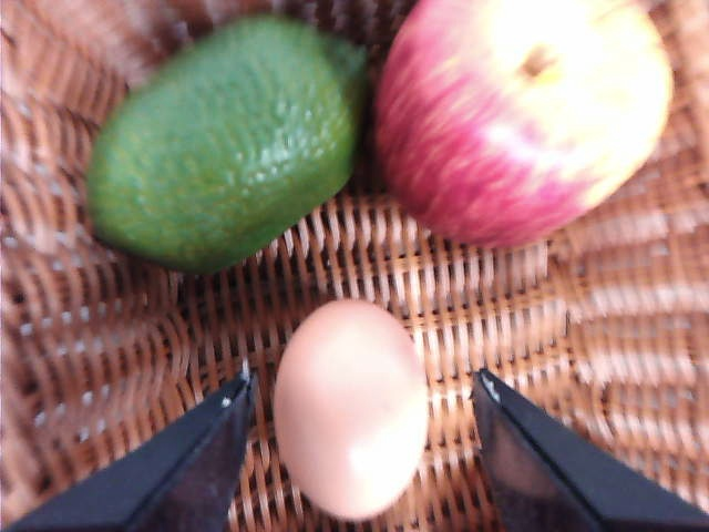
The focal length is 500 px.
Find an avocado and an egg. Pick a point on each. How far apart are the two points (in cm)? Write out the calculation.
Avocado: pixel (227, 139), depth ≈ 11.7 cm
Egg: pixel (351, 403), depth ≈ 13.1 cm
Gap across the image ≈ 7.1 cm
Depth gap = 13.1 - 11.7 = 1.4 cm
Total distance = √(gap across the image² + depth gap²) = √(7.1² + 1.4²) = 7.2 cm
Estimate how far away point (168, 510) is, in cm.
8.0
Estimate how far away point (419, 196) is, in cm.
13.3
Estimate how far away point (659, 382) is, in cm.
15.5
